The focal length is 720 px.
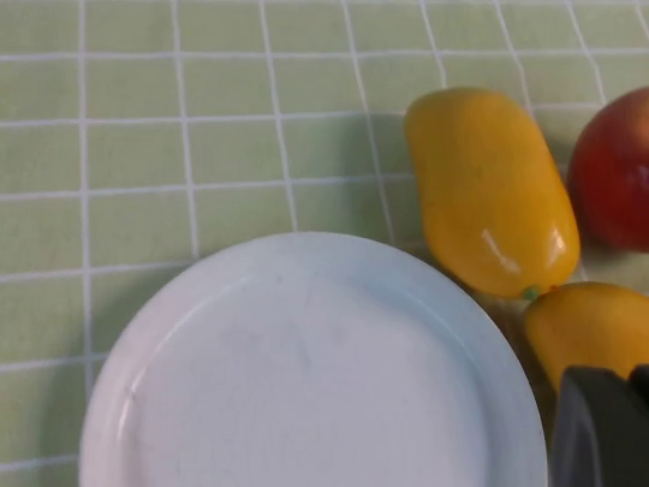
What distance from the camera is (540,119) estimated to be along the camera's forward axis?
0.403 m

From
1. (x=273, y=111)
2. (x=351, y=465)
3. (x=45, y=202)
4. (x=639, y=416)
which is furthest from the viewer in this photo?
(x=273, y=111)

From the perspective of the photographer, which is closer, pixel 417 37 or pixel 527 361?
pixel 527 361

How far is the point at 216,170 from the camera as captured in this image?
361mm

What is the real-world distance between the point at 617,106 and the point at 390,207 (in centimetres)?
11.6

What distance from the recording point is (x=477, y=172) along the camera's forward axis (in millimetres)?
318

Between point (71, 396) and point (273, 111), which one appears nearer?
point (71, 396)

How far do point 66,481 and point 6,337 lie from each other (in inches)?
2.64

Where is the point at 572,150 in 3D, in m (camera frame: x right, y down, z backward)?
(0.124, -0.046, -0.363)

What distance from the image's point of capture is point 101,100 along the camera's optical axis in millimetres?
371

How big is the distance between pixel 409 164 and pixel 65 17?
7.73 inches

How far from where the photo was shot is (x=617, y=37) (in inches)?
17.37

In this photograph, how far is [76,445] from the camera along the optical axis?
0.964ft

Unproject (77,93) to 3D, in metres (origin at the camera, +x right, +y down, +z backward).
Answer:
(-0.123, -0.075, -0.371)

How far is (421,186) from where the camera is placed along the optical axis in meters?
0.344

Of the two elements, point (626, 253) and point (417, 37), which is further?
point (417, 37)

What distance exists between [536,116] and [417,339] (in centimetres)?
15.6

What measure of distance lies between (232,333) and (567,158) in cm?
20.6

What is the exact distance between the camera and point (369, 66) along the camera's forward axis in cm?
40.5

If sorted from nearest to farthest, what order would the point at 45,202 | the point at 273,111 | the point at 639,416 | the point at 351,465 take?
the point at 639,416, the point at 351,465, the point at 45,202, the point at 273,111

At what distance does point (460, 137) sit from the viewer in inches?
13.02

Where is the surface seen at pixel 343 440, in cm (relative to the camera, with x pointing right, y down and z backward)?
(0.8, 8.4, -30.5)

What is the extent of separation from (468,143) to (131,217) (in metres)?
0.159
